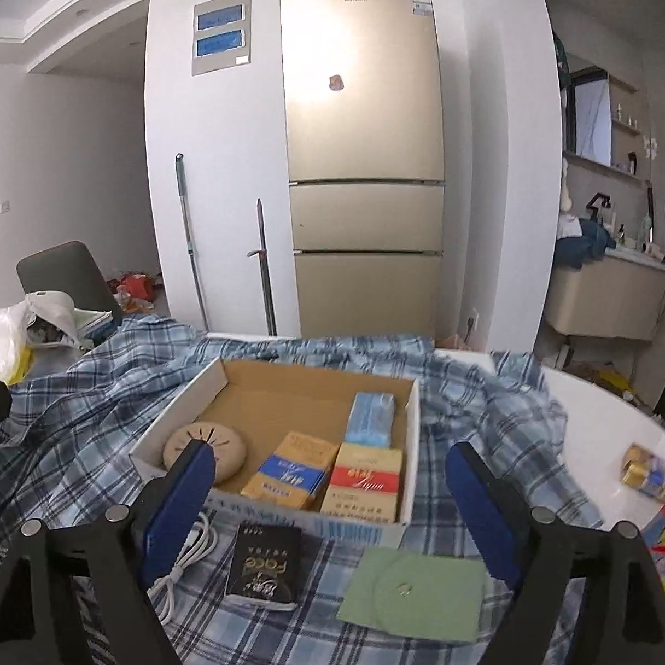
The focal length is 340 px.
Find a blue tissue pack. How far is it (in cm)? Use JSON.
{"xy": [372, 418], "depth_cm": 31.6}
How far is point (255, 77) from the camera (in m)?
1.187
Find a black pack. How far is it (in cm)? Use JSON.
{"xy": [266, 560], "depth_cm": 19.7}
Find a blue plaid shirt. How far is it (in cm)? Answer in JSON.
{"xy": [82, 404], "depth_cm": 35.6}
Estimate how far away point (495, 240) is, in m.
1.157
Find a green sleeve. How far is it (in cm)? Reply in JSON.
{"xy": [416, 590], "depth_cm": 18.5}
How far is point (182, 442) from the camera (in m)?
0.298
